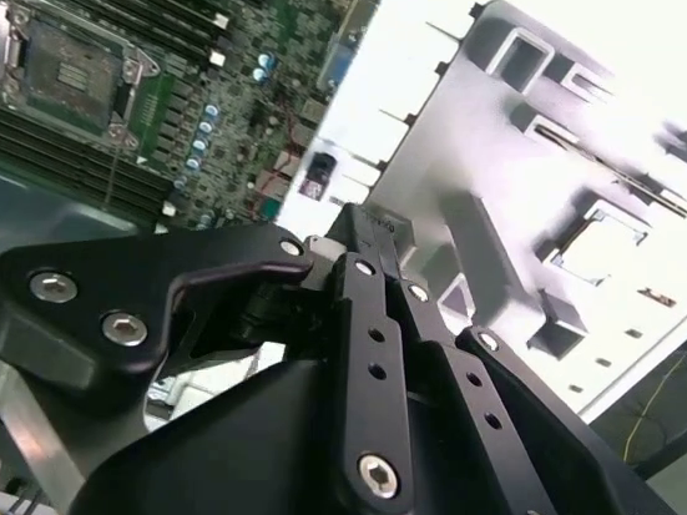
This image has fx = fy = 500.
[request] Checking: how far is pixel 425,490 from my camera right now? I need it in millimetres. Roughly is fine.
[reply] approx. 74 mm
[request] More than 500 mm between the camera and the black-framed socket at 70,74? (Y/N)
[reply] N
[request] How far does the camera sit from pixel 24,442? I need it in millimetres. Roughly is fine.
[reply] approx. 70 mm
[request] Give the depth of pixel 429,188 relative to the camera. I need it in millimetres. Roughly is fine.
[reply] approx. 376 mm
